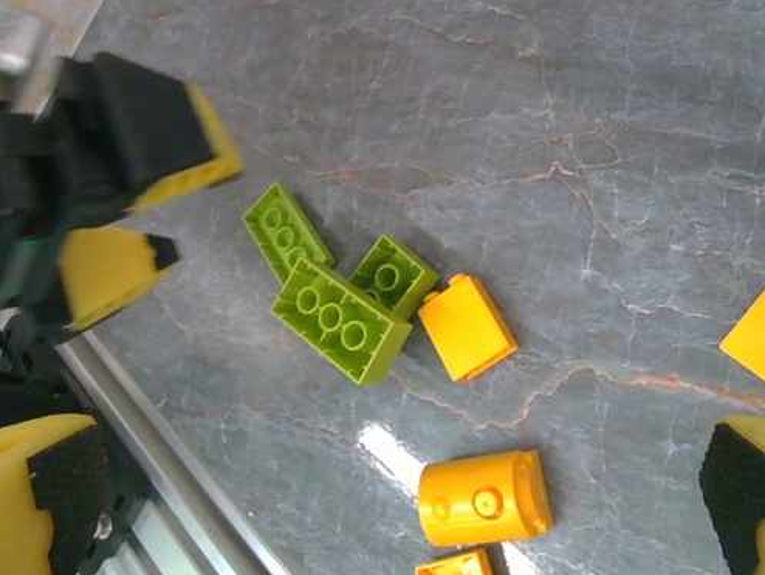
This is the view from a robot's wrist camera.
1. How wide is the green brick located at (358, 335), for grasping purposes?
~3.5cm
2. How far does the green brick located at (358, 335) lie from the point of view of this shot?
~28.1cm
